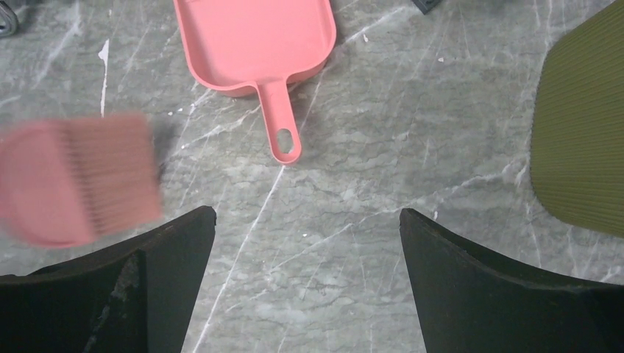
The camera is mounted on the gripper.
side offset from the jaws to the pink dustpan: Left 5.4 cm
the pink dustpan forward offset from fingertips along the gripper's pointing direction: 22.0 cm
